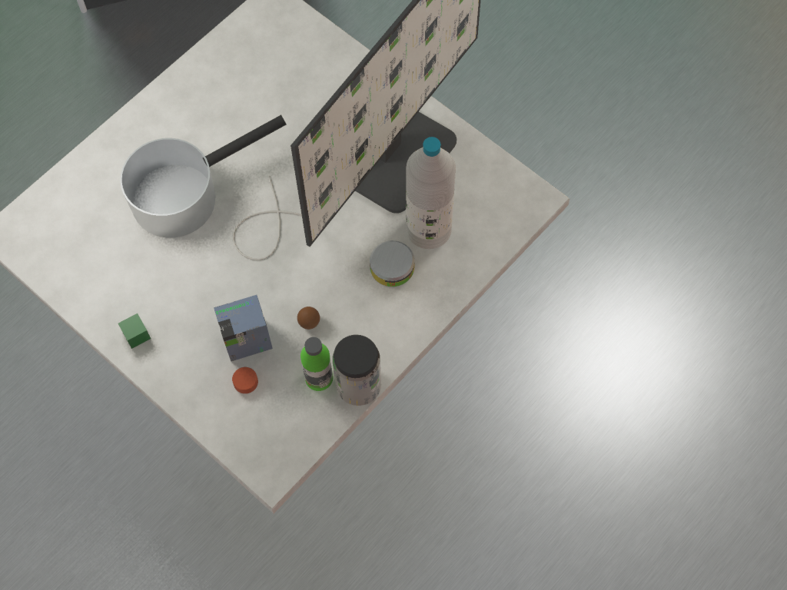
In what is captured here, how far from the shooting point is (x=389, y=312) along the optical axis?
92.70 inches

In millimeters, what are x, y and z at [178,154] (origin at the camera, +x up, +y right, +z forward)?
(275, -421, 2455)

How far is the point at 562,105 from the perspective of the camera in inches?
143.21

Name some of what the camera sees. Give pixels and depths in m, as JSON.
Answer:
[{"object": "monitor", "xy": [382, 114], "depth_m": 2.281}, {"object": "bottle", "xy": [430, 195], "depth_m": 2.218}]

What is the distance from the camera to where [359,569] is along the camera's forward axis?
10.101 feet

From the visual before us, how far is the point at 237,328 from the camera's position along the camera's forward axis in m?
2.222

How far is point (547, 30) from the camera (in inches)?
147.62

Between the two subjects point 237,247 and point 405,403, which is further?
point 405,403

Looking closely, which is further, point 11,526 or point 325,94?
point 11,526

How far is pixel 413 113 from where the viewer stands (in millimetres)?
2433

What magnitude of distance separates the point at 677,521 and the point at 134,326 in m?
1.528

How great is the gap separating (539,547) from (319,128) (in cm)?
145.8

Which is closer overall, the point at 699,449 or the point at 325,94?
the point at 325,94

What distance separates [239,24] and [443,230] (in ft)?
2.206

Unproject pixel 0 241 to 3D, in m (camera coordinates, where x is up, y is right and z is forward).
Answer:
(0.104, -0.762, 2.425)

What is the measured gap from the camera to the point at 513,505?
3143 millimetres

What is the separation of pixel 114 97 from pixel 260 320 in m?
1.669

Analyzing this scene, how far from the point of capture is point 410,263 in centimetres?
235.7
